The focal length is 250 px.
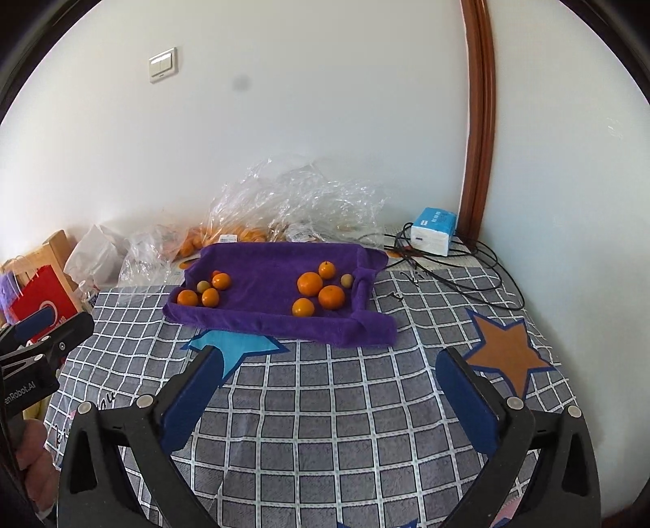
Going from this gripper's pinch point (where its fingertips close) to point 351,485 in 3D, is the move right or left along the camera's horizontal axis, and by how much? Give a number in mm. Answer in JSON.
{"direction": "right", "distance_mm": 21}

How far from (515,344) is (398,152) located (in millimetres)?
499

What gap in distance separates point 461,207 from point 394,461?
65.2 cm

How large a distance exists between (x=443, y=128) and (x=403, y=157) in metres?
0.14

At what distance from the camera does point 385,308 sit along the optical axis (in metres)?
0.39

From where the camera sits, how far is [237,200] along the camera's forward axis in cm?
56.0

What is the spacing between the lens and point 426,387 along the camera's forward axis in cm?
26.9

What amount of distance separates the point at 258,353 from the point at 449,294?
336 mm

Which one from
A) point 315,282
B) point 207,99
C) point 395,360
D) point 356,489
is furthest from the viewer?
point 207,99

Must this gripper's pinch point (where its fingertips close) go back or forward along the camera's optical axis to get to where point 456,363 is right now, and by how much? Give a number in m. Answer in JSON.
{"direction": "back", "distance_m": 0.038}

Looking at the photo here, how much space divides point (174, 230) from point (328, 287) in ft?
1.45

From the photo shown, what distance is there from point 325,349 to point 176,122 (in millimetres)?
647

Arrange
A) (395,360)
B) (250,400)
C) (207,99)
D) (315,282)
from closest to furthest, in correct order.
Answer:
(250,400), (395,360), (315,282), (207,99)

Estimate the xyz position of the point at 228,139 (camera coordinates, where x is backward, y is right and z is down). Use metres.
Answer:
(-0.514, -0.249, -0.337)

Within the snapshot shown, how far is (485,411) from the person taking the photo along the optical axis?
0.207ft

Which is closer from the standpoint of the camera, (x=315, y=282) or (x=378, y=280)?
(x=315, y=282)

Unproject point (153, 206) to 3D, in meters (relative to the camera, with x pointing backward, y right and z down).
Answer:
(-0.587, -0.522, -0.209)

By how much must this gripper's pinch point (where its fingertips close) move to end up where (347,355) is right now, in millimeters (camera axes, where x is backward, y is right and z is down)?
(-200, 23, 71)

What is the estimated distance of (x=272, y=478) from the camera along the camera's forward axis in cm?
19.6

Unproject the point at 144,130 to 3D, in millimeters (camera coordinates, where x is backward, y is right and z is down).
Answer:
(-458, -510, -402)

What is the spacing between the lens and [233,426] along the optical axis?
0.798ft

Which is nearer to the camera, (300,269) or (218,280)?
(218,280)

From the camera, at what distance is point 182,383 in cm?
7.5

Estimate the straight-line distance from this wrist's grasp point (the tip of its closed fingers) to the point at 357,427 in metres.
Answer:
0.18

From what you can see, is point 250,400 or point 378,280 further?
point 378,280

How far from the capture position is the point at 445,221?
0.52 metres

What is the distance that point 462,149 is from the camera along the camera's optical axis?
1.769 ft
